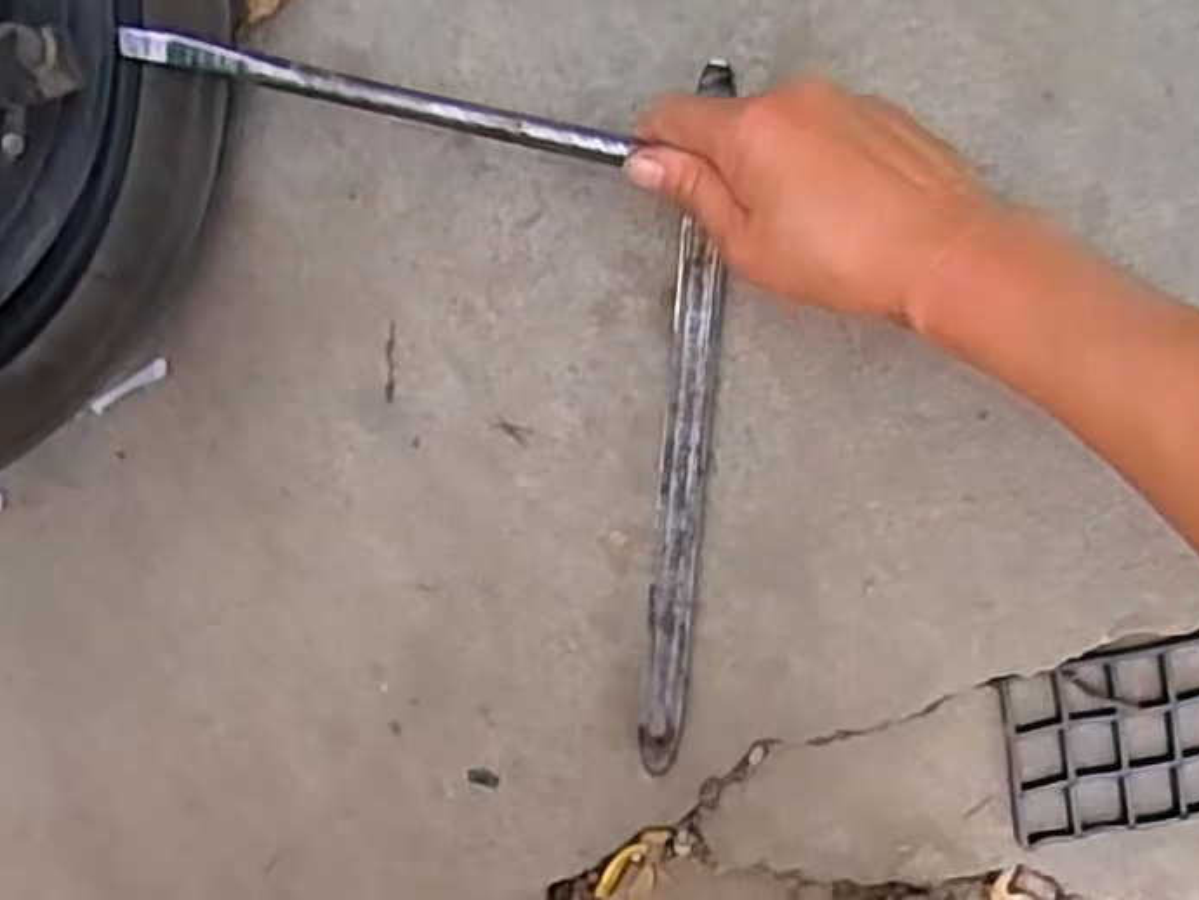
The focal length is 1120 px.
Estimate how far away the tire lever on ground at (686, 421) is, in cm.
46.3
